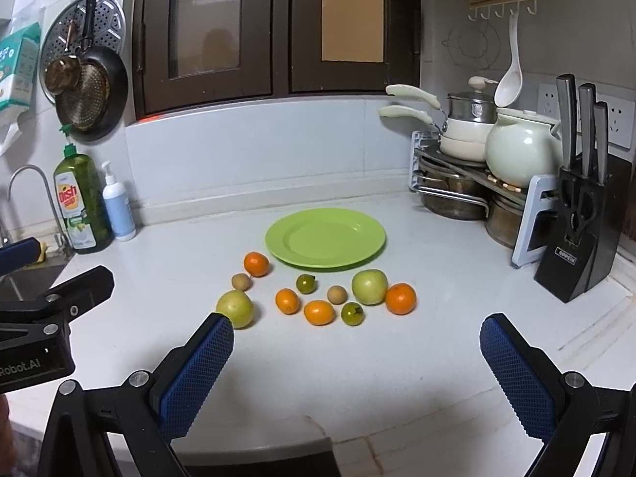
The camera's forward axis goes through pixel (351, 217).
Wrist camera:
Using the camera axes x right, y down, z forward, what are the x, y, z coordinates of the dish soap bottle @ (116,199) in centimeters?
(-52.7, -5.5, 49.7)
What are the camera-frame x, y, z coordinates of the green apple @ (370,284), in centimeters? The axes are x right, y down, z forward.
(1.7, 7.9, 38.7)
